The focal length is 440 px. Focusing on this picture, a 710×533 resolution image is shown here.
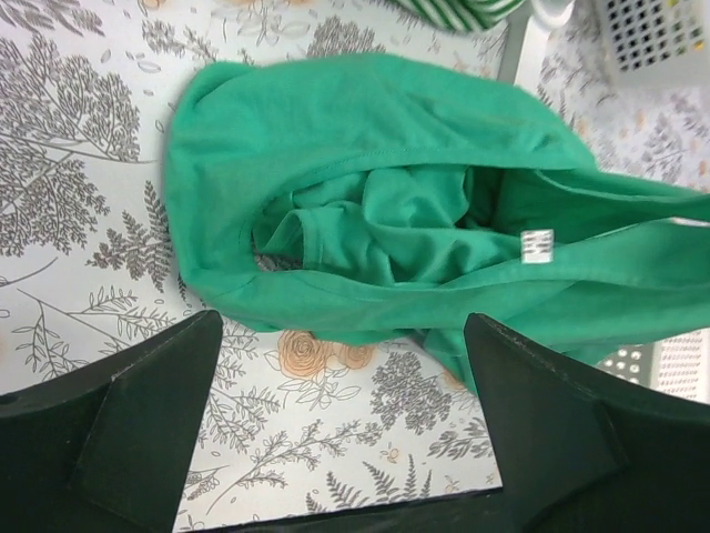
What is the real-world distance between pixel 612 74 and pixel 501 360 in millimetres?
470

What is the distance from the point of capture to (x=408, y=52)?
325mm

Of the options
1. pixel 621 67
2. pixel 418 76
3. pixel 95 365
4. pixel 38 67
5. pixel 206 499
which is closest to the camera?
pixel 95 365

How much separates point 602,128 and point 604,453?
485mm

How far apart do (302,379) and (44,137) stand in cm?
19.9

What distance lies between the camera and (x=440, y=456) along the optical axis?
1.171 ft

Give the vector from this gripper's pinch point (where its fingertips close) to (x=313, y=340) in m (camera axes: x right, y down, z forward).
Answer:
(-0.021, 0.029, 0.144)

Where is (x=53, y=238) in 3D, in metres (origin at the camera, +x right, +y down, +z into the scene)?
(-0.148, -0.016, 0.218)

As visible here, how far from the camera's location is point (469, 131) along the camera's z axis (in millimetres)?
270

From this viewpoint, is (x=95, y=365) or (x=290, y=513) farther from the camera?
(x=290, y=513)

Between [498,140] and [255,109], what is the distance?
0.488 feet

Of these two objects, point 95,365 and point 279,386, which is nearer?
point 95,365

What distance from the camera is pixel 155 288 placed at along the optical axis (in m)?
0.243

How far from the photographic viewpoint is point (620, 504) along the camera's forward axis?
69 millimetres

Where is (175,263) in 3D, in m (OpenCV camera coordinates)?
(-0.097, -0.004, 0.248)

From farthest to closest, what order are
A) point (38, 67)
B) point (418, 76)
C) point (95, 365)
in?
point (418, 76), point (38, 67), point (95, 365)

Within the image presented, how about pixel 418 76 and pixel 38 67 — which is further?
pixel 418 76

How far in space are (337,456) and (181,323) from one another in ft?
0.712

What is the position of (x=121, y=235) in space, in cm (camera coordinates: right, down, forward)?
(-12.1, -1.9, 23.3)

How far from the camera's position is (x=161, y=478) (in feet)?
0.338

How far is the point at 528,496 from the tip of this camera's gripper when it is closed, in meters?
0.074

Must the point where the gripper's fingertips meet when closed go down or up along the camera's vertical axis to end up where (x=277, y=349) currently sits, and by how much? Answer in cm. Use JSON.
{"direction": "down", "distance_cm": 3.3}

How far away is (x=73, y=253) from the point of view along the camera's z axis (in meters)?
0.222

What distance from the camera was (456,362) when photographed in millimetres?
337

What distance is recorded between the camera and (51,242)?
217 mm

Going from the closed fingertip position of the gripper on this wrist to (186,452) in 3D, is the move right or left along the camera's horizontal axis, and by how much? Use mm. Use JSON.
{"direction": "left", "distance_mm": 43}

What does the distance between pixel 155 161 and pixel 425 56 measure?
8.56 inches
